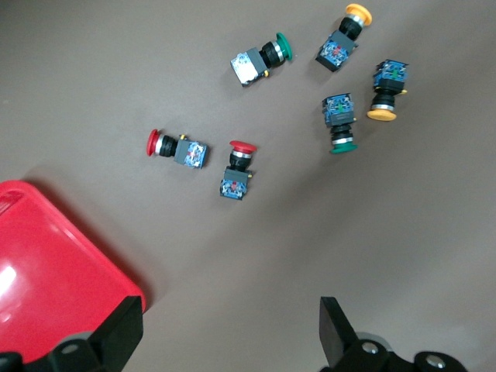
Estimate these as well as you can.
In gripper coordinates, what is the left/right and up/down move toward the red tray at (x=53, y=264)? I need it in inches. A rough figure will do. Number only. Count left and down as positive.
[+11, +3]
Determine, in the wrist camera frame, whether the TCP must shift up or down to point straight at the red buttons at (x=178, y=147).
up
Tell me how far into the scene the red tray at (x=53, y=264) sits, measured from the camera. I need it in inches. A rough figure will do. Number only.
18
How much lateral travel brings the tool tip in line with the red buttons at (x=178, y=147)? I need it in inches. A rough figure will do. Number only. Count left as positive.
+3
